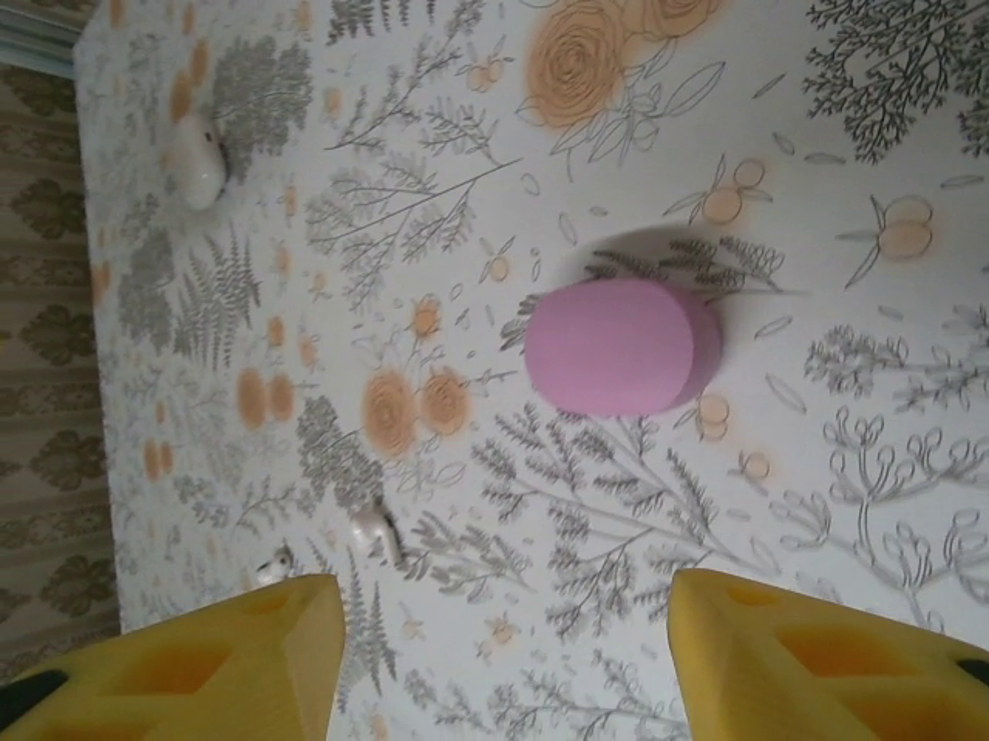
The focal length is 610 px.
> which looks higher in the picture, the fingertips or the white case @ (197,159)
the white case @ (197,159)
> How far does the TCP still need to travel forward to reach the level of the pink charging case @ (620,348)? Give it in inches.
3.5 inches
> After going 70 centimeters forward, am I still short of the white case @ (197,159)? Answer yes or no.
no
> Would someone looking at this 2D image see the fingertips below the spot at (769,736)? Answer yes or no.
no
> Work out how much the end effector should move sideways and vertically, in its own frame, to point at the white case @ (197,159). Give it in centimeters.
left: 19.3 centimeters and up: 3.2 centimeters
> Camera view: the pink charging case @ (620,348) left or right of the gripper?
right
